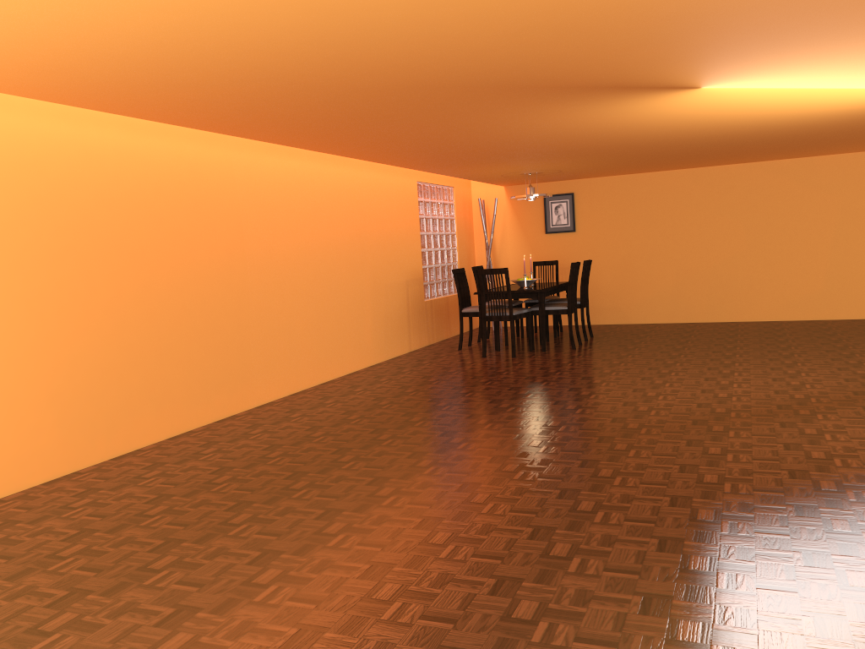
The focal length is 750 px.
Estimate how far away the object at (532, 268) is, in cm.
769.8
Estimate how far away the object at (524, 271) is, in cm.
716.9
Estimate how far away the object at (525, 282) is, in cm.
745.3
